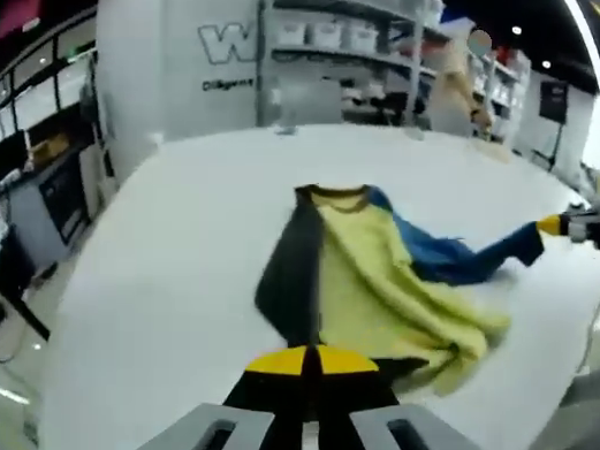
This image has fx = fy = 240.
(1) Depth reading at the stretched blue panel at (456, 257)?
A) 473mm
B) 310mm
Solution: B)
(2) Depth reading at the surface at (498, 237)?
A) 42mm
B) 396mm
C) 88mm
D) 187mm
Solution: B)
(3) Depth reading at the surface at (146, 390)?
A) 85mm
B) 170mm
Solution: B)
